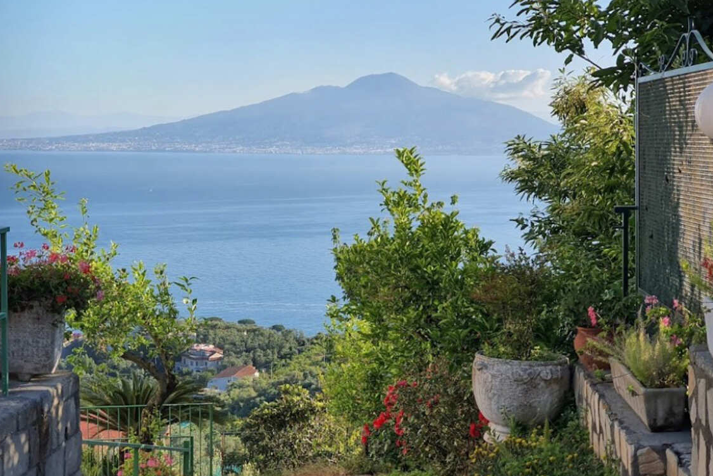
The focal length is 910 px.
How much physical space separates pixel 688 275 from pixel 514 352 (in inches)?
109

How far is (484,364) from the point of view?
6.22m

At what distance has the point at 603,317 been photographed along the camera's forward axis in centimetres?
646

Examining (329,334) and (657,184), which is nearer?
(657,184)

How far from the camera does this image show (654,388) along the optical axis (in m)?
4.73

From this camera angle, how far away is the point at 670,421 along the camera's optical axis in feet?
15.4

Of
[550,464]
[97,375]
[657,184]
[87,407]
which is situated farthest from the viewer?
[97,375]

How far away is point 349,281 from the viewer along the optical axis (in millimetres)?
8892

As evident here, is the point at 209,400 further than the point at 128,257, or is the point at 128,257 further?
the point at 128,257

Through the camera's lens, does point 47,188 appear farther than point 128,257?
No

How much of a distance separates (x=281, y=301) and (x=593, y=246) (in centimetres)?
3733

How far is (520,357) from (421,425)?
1.11 meters

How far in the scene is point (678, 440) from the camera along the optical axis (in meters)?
4.57

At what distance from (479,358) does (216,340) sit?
1775 cm

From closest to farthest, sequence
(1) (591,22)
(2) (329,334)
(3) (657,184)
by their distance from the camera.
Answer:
(3) (657,184) → (1) (591,22) → (2) (329,334)

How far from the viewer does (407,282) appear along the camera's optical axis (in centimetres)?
813

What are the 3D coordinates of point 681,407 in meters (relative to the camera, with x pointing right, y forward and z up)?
(1.66, 4.67, -0.86)

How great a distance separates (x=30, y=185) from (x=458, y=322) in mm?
6876

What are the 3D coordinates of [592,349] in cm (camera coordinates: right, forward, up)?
(153, 595, -73)

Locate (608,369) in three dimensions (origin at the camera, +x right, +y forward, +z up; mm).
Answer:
(1610, 5841, -837)

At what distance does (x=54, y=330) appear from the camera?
539 centimetres

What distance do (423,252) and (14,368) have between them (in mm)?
3989

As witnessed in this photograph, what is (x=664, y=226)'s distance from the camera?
6095 mm
